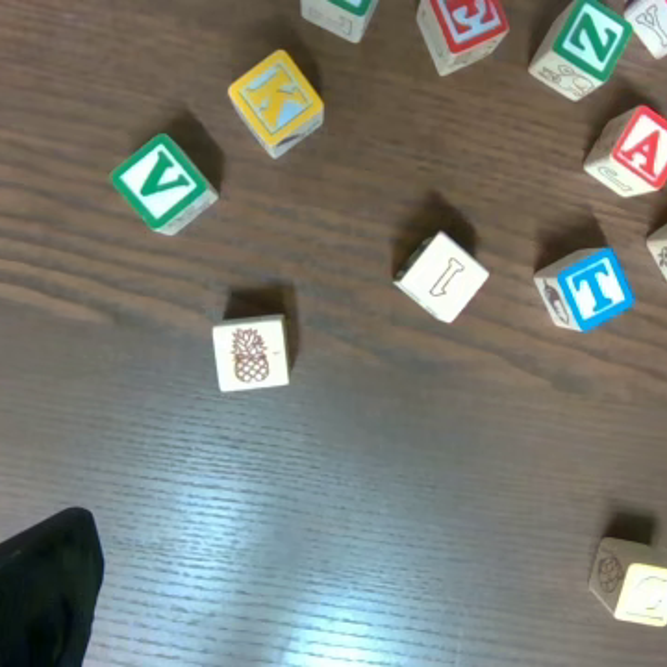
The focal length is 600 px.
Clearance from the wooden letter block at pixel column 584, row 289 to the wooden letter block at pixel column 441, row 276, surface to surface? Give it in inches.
1.2 inches
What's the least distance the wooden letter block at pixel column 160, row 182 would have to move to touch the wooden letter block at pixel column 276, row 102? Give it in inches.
1.1 inches
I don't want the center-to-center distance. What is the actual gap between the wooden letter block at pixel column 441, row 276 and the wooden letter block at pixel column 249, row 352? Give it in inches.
2.1 inches
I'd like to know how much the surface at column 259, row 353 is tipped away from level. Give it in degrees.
1 degree
